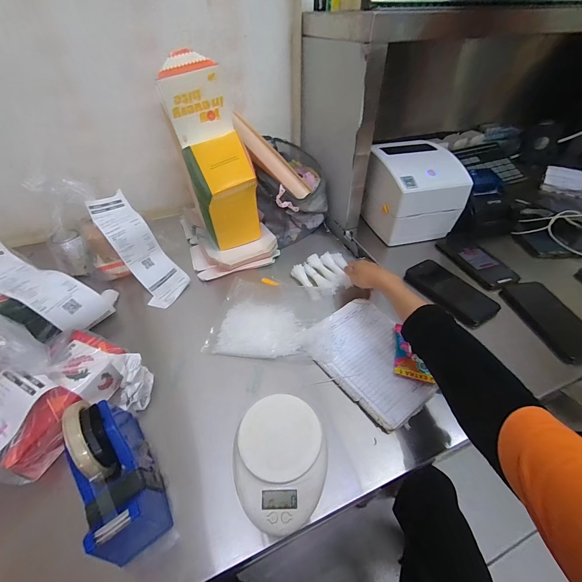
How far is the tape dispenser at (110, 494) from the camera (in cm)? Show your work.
Edge pixels: (101, 400), (131, 561)
Physical span across the view ≈ 18.7 cm
Span in the image = √((131 - 101)² + (561 - 400)²) = 164 px
Focal length ≈ 290 px
Depth = focal length · physical span / span in the image = 290 · 18.7 / 164 = 33.1 cm
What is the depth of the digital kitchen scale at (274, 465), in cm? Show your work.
Edge pixels: (279, 394), (279, 537)
Physical span across the view ≈ 18.0 cm
Span in the image = 537 - 394 = 143 px
Depth = focal length · physical span / span in the image = 290 · 18.0 / 143 = 36.5 cm
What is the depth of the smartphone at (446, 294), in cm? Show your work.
Edge pixels: (411, 266), (489, 320)
Physical span across the view ≈ 18.5 cm
Span in the image = √((489 - 411)² + (320 - 266)²) = 95 px
Depth = focal length · physical span / span in the image = 290 · 18.5 / 95 = 56.5 cm
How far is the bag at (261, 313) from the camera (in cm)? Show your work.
Edge pixels: (202, 350), (333, 292)
Physical span across the view ≈ 27.0 cm
Span in the image = √((333 - 202)² + (350 - 292)²) = 143 px
Depth = focal length · physical span / span in the image = 290 · 27.0 / 143 = 54.8 cm
